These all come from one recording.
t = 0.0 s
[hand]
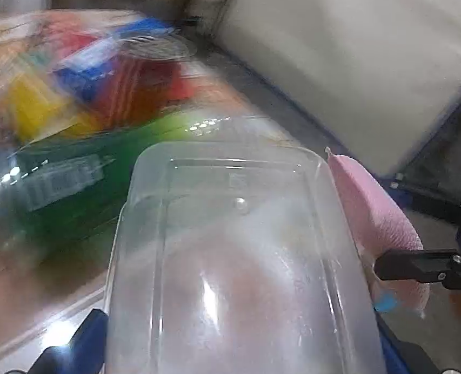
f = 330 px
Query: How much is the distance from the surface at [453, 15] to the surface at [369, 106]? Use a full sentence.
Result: A straight line from the surface at [453, 15] to the surface at [369, 106] would be 0.63 m long.
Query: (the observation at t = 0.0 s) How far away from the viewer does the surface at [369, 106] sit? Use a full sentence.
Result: The z-distance from the camera to the surface at [369, 106] is 1.44 m.
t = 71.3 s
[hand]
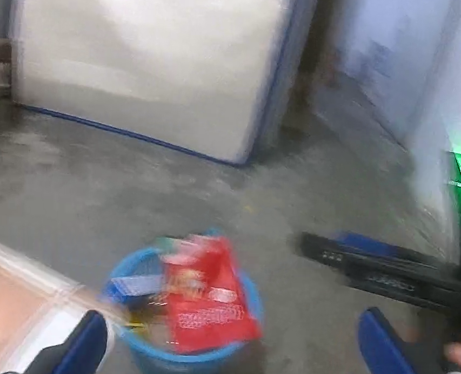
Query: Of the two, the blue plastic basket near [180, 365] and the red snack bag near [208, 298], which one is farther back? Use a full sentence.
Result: Comparing the red snack bag near [208, 298] and the blue plastic basket near [180, 365], the more distant object is the red snack bag.
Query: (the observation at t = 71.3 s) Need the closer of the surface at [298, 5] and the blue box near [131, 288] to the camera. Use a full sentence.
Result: Of the two, the surface at [298, 5] and the blue box near [131, 288], the one nearest the camera is the blue box near [131, 288].
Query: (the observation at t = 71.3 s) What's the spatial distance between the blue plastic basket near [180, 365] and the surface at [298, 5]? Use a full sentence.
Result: The distance separating the blue plastic basket near [180, 365] and the surface at [298, 5] is roughly 1.23 m.
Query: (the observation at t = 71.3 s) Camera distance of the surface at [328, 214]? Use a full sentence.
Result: The camera is separated from the surface at [328, 214] by 1.26 m.
